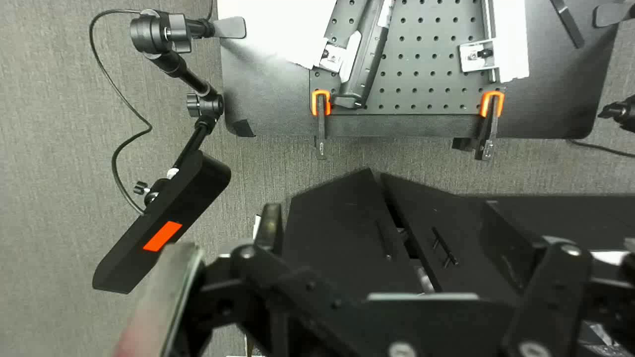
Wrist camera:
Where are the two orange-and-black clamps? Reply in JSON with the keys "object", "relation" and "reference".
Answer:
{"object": "two orange-and-black clamps", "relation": "on", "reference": "edge of the dark table"}
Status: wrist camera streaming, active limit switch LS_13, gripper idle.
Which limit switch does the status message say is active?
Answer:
LS_13
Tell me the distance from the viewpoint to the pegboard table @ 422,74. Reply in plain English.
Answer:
It's about 606mm away.
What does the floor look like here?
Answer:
Grey, carpet-like flooring
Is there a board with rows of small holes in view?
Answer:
Yes, there is a grey board with rows of small holes.
